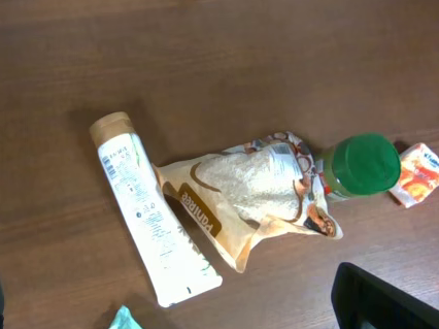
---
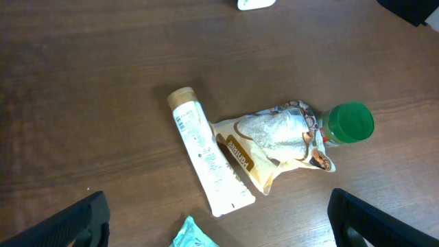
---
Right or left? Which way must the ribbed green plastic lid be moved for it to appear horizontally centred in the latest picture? left
